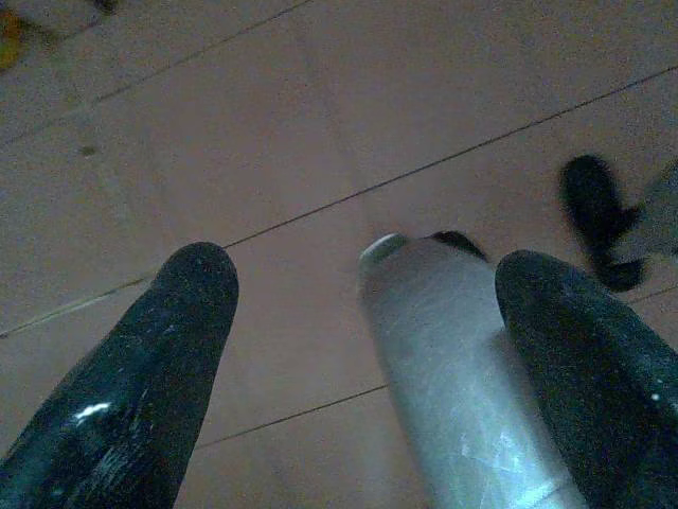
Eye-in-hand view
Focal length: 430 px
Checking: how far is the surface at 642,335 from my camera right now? about 2.5 in
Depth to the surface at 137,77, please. about 26.3 in
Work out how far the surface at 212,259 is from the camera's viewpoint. about 3.5 in
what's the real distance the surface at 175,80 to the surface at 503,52 about 19.4 in
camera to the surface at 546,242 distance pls about 24.4 in
